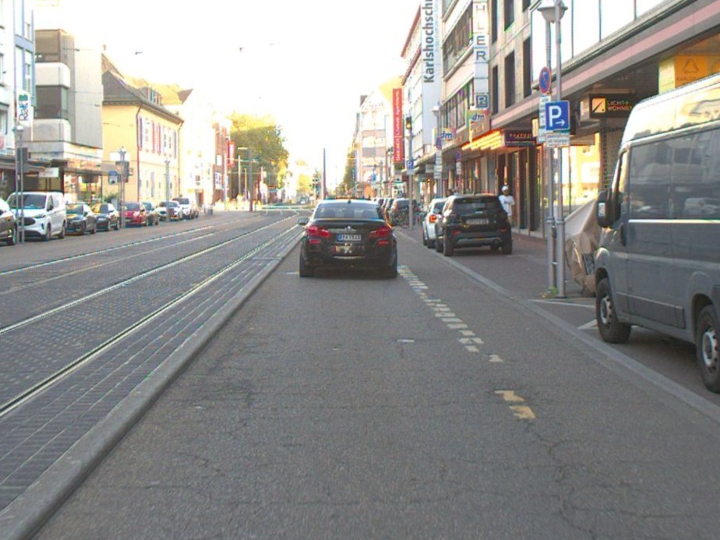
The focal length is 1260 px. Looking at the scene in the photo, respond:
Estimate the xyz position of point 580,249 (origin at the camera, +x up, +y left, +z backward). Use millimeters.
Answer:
(290, -3268, -18686)

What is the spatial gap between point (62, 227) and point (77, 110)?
24486 mm

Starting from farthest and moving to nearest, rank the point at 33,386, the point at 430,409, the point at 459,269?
the point at 459,269 → the point at 33,386 → the point at 430,409

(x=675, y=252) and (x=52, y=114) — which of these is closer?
(x=675, y=252)

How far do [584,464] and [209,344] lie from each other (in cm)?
619

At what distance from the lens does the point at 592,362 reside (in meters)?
11.8

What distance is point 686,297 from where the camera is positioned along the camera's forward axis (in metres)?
10.6

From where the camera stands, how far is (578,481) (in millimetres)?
6889

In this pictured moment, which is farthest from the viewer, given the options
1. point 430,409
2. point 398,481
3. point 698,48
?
point 698,48

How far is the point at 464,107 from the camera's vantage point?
218ft

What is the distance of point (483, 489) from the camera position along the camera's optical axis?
6.76 metres

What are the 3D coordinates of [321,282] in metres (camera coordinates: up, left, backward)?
(-0.21, 0.69, -22.50)

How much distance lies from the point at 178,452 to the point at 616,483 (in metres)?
2.63

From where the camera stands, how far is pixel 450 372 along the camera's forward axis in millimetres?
11000

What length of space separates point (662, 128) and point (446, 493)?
18.3 feet

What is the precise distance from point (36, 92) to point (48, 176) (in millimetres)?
5151

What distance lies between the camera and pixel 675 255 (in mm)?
10899

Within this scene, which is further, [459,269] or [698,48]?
[459,269]

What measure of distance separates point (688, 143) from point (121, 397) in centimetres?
500

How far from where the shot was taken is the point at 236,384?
1045cm

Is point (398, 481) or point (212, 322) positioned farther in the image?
point (212, 322)

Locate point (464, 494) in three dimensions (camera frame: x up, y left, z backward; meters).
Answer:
(-1.11, -0.55, -6.63)

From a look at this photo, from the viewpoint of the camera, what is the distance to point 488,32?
54973mm
